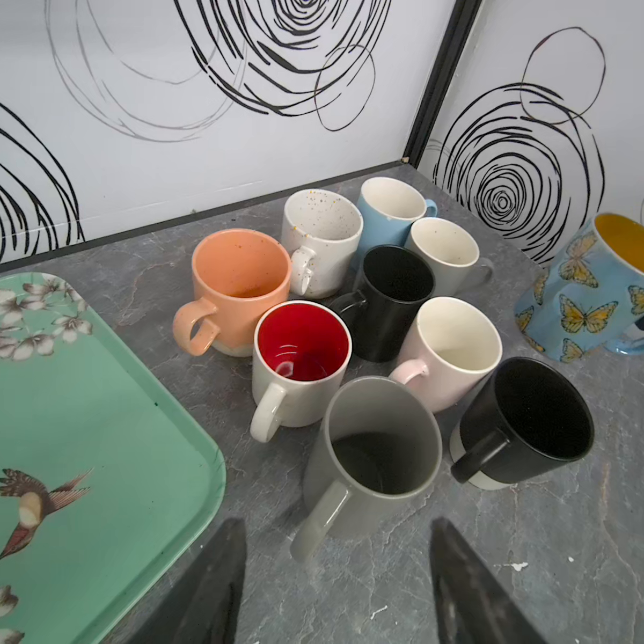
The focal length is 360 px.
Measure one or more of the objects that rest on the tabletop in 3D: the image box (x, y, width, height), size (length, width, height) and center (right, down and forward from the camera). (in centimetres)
1. black mug: [450, 357, 144, 132]; [11.5, 8.7, 10.1]; [15.9, 9.6, 32.2] cm

